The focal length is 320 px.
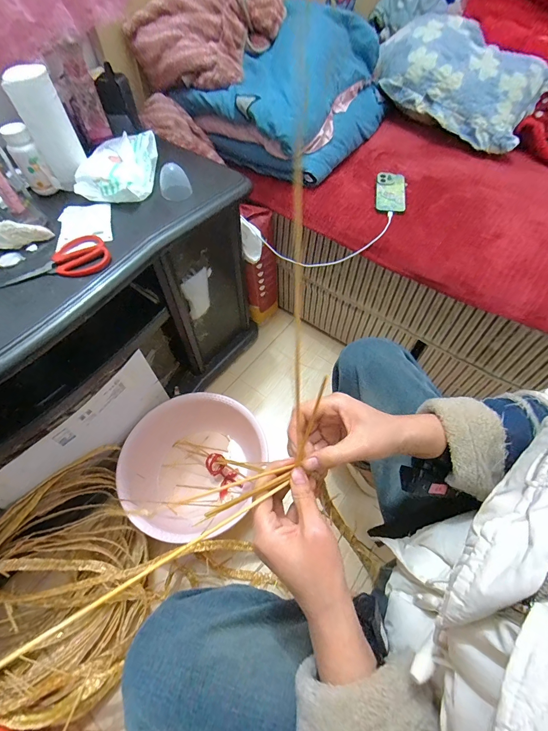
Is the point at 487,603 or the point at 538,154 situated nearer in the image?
the point at 487,603

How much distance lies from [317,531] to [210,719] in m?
0.22

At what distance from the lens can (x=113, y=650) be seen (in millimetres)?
550

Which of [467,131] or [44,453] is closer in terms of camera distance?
[44,453]

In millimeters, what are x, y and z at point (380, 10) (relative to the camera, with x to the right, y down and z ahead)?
(498, -1666, 1500)

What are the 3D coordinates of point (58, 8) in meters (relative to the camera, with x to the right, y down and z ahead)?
(-0.345, -0.569, 0.510)

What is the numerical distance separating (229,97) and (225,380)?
2.406ft

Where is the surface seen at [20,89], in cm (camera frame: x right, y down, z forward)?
(-40.2, -43.8, 50.6)

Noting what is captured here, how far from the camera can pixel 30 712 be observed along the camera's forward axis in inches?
21.41

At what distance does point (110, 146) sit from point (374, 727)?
912 mm

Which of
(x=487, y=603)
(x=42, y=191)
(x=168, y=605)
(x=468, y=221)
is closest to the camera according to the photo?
(x=487, y=603)

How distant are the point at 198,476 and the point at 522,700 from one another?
0.80 meters

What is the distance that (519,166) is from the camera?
941 mm

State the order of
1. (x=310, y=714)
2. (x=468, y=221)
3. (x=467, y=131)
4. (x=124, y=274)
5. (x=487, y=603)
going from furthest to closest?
(x=467, y=131), (x=468, y=221), (x=124, y=274), (x=310, y=714), (x=487, y=603)

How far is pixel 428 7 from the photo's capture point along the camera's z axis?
1465 millimetres

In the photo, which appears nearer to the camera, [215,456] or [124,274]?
[124,274]

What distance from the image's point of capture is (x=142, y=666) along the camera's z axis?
321 millimetres

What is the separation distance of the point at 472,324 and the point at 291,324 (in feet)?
1.91

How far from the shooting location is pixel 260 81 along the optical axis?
77.1 centimetres

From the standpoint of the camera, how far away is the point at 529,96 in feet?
3.37

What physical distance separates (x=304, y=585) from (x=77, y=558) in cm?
63.8

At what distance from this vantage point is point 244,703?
0.31 metres

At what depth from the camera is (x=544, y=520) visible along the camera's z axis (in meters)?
0.18
